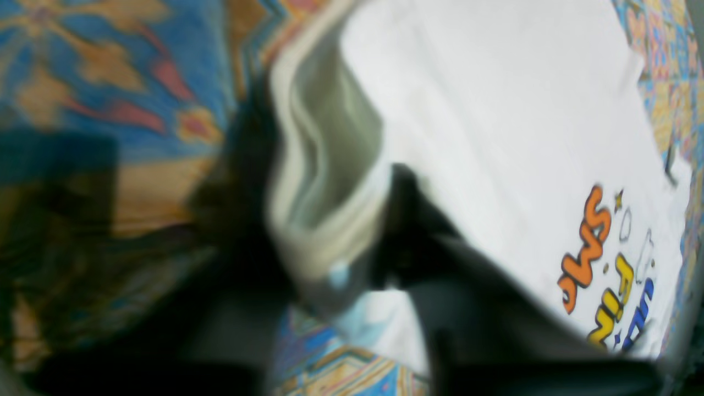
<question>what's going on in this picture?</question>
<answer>a dark, blurry gripper is at a bunched-up part of a white printed garment lying on a colorful patterned surface.</answer>
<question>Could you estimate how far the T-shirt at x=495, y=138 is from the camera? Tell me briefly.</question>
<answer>6 in, roughly.</answer>
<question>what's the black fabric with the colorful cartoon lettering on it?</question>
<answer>the fabric with the colorful lettering is actually white, and it looks like a t-shirt.</answer>
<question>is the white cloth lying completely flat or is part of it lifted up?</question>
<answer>part of it is lifted and folded up near the gripper.</answer>
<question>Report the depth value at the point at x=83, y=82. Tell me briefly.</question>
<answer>It's about 3 in away.</answer>
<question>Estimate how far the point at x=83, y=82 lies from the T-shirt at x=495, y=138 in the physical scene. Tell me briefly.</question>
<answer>Roughly 6 in in a straight line.</answer>
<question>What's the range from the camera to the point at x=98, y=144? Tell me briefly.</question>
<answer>3 in.</answer>
